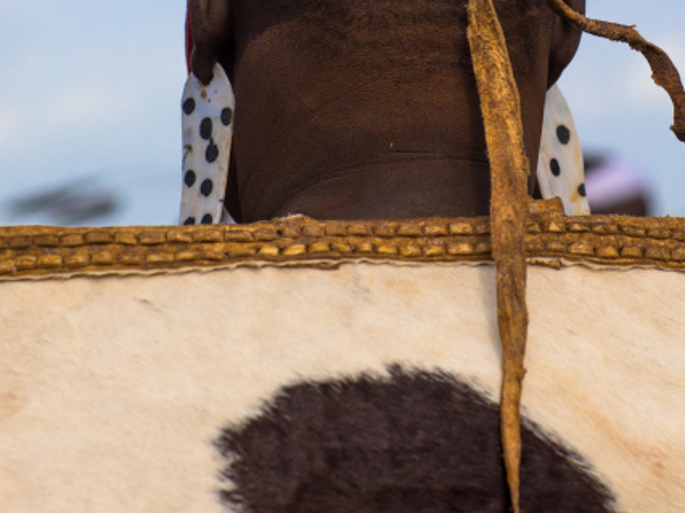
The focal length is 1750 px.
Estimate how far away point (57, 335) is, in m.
0.57
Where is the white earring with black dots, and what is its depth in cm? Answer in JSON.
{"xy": [205, 147], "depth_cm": 89.5}
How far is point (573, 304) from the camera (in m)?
0.60
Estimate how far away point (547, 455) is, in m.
0.56
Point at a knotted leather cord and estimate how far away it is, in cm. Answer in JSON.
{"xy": [481, 61], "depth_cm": 67.2}
